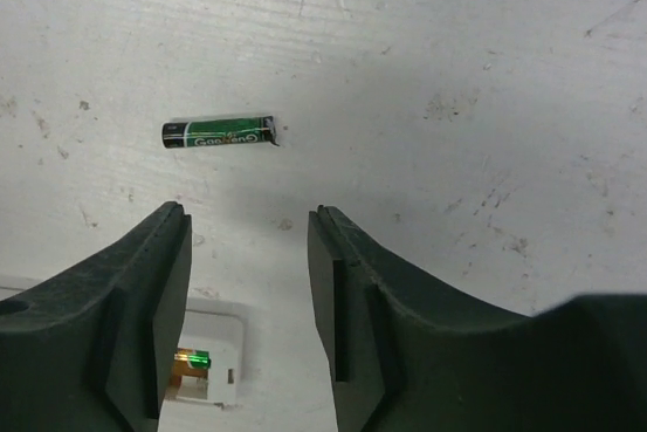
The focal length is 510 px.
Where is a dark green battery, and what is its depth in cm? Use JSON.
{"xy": [220, 132], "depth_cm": 19.1}
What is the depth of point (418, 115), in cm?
19.1
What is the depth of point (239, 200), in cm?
20.5
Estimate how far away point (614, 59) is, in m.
0.18
